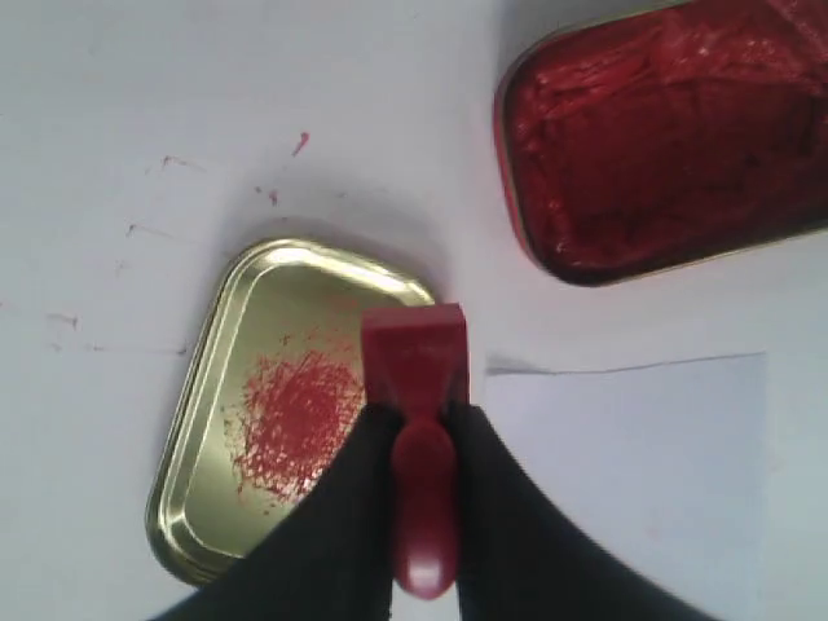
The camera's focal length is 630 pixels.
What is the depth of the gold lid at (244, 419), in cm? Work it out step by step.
Actual size ≈ 13.5 cm
Edge pixels: (156, 556), (352, 252)
Size in the image = sqrt((352 - 156)^2 + (556 - 252)^2) = 362 px
Depth = focal length * actual size / size in the image = 630 * 13.5 / 362 = 23.5 cm
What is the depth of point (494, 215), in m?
0.23
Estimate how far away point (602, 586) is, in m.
0.06
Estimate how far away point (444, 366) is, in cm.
11.6
